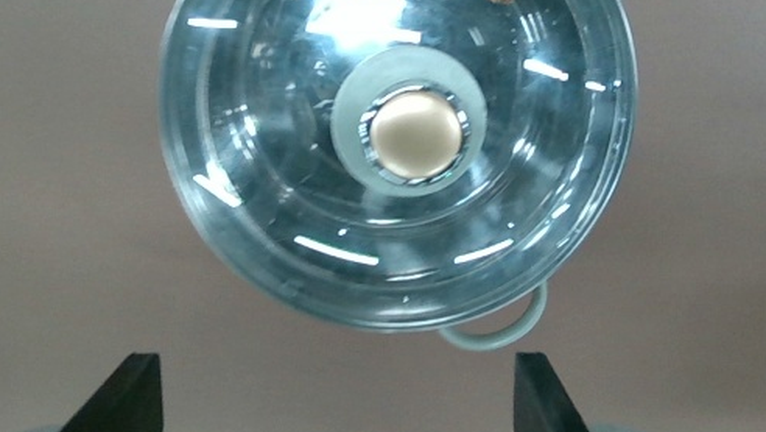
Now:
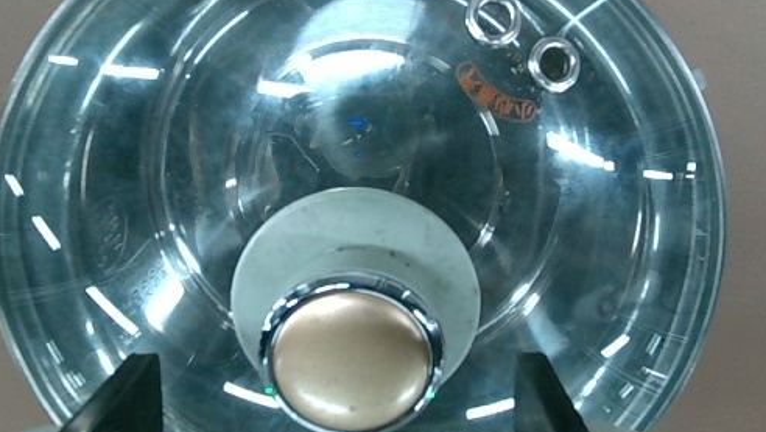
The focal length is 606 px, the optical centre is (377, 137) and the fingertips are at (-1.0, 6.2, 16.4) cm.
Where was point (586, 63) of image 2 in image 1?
out of view
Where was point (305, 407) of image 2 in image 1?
[390, 163]
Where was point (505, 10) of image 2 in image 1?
out of view
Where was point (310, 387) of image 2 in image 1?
[394, 150]
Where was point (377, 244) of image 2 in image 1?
[425, 77]
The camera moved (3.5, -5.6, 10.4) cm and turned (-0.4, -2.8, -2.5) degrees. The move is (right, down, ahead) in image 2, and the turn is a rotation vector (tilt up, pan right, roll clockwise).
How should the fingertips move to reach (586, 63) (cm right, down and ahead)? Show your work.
Match in image 1: out of view, so can't triangulate
Depth ≈ 20.3 cm
Right of the camera = (x - centre x) × depth / focal length = (586 - 377) × 20.3 / 606 = 7.0 cm
Down from the camera = (y - centre y) × depth / focal length = (63 - 137) × 20.3 / 606 = -2.5 cm
From the fingertips = (right, down, depth) - fingertips = (7.0, -2.5, 20.3) - (-1.0, 6.2, 16.4) = (8.0, -8.7, 3.9) cm
If I closed now, would that point be between the fingertips? no
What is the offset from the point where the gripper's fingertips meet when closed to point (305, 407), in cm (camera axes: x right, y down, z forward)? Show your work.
Match in image 1: (390, 163)
Lens distortion: small
With the camera's turn undone = (390, 163) rotated by (0.4, 2.8, 2.5) degrees = (419, 160)
Disparity in y = 160 - 407 = -247 px
Pixels from centre = 160 - 137 = 23 px
Depth = (focal length × move down - pixels from centre × move ahead) / disparity = (606 × (-5.6) - 23 × 10.4) / (-247) = (-3393.6 - 239.2) / (-247) = -3632.8 / (-247) = 14.7 cm
Right of the camera = (x - centre x) × depth / focal length = (305 - 377) × 14.7 / 606 = -1.7 cm
Down from the camera = (y - centre y) × depth / focal length = (407 - 137) × 14.7 / 606 = 6.5 cm
From the fingertips = (right, down, depth) - fingertips = (-1.7, 6.5, 14.7) - (-1.0, 6.2, 16.4) = (-0.7, 0.3, -1.7) cm
If I closed now, would that point be between the fingertips? yes
